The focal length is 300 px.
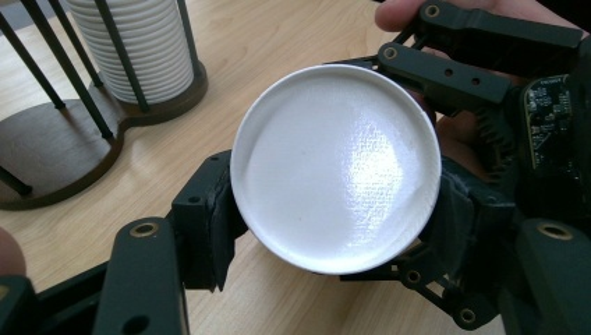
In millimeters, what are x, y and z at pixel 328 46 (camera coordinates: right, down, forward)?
(39, -144, 359)

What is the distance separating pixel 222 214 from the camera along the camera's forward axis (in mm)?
83

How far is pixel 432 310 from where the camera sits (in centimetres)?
17.3

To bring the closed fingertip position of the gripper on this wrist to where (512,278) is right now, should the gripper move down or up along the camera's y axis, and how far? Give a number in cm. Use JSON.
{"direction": "down", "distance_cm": 2.2}

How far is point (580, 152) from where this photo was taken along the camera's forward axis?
9.1 centimetres

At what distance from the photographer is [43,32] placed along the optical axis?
0.176 meters

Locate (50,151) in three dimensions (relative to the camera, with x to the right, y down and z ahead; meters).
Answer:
(-0.185, -0.012, 0.227)

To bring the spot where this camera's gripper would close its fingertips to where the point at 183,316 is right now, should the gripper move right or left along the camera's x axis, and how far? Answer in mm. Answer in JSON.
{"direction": "left", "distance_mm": 28}

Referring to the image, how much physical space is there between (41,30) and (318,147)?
193 millimetres

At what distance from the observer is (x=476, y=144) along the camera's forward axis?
145mm

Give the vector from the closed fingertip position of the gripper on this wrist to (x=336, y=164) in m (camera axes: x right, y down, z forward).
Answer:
(0.002, -0.003, -0.026)

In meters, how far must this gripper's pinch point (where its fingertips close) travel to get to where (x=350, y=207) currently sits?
0.030

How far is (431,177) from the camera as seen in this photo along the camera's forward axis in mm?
82

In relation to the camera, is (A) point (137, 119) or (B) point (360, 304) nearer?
(B) point (360, 304)

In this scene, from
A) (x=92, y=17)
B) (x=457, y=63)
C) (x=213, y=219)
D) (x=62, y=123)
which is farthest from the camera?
(x=62, y=123)

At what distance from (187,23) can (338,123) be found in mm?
229

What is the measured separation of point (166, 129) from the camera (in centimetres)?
26.3

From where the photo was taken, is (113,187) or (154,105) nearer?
(113,187)

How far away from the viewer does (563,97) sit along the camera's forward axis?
0.096 m

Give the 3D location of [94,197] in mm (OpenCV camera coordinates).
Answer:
(-145, 21, 216)

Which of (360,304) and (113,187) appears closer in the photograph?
(360,304)

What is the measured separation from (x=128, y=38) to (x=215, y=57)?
0.125m

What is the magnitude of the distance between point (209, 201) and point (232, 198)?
0.016 m

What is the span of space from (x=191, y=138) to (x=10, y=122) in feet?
0.480

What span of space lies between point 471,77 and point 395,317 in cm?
13.3

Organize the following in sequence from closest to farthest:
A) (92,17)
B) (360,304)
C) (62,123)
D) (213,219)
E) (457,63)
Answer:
(213,219)
(457,63)
(360,304)
(92,17)
(62,123)

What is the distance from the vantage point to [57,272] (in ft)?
0.598
